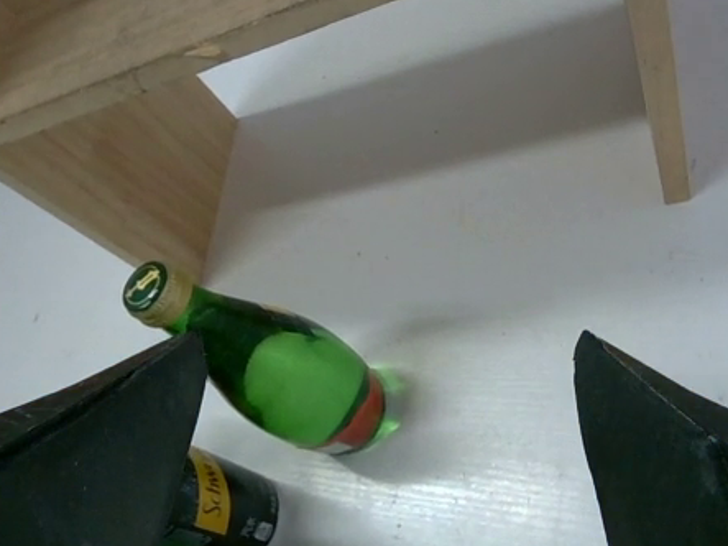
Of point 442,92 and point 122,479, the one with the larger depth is point 442,92.
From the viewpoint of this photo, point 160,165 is 54.2 cm away.
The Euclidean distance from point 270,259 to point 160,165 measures 12.0 cm.
